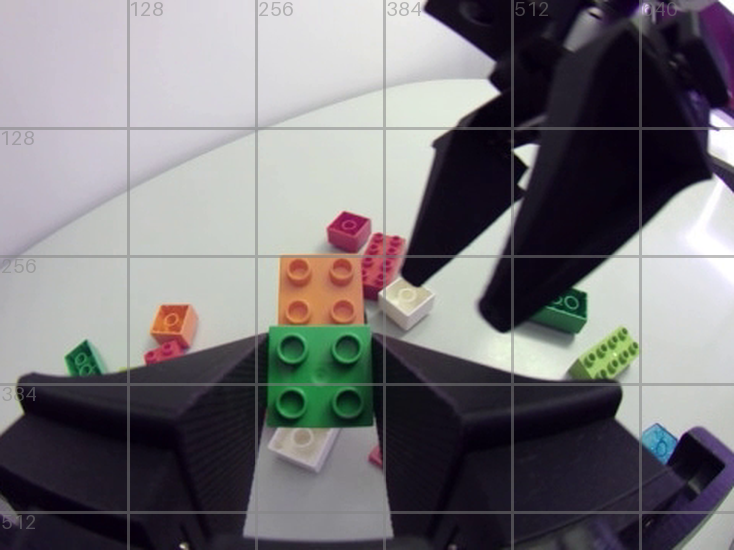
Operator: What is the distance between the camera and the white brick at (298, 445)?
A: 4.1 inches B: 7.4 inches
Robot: B
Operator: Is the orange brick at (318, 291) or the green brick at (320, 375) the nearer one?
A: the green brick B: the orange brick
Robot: A
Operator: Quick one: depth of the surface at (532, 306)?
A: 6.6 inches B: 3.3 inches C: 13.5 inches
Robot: B
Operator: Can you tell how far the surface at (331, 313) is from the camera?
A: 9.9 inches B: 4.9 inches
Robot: B
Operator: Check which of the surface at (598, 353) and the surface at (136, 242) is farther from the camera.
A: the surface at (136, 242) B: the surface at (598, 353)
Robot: A
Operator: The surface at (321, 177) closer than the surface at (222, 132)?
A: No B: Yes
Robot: B
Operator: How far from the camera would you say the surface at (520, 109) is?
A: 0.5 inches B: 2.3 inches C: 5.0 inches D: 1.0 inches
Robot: C
